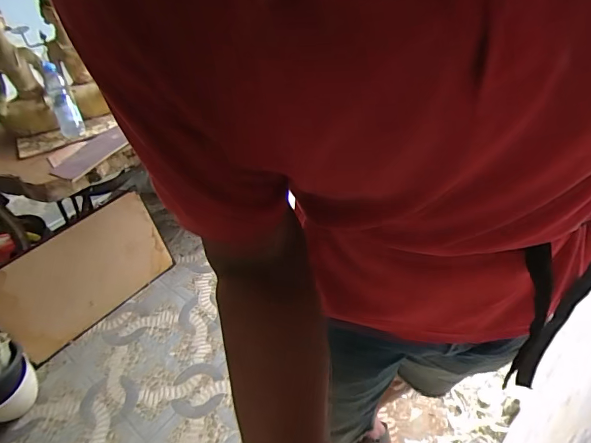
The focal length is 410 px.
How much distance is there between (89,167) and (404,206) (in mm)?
1173

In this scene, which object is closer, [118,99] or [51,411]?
[118,99]

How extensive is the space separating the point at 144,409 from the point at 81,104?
0.992 m

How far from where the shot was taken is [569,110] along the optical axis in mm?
224

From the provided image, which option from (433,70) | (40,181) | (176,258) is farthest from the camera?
(176,258)

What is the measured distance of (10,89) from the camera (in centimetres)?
133.6

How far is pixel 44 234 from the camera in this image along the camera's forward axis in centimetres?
144.2

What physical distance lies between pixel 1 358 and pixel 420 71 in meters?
1.419

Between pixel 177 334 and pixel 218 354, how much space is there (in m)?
0.174

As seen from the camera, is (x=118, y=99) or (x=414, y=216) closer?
(x=118, y=99)

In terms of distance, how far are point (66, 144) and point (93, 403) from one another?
80.9 centimetres

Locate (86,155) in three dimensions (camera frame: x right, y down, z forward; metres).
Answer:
(-0.640, -0.202, 1.246)

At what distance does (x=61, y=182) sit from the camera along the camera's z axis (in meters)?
1.126

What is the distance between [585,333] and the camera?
2.346 ft

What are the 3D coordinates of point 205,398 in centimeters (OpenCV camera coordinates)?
(-27.9, 54.5, 125.3)

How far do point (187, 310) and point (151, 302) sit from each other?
15.8cm

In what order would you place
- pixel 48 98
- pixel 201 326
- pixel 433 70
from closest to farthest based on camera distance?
pixel 433 70
pixel 48 98
pixel 201 326

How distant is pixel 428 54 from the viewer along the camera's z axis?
0.626 ft

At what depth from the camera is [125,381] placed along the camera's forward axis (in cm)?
132.3

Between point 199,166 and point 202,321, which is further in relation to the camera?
point 202,321

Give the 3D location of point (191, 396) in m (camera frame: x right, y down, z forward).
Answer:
(-0.324, 0.542, 1.264)

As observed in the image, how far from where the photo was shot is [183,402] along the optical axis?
1.253 meters

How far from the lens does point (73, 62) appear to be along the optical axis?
1.354 metres
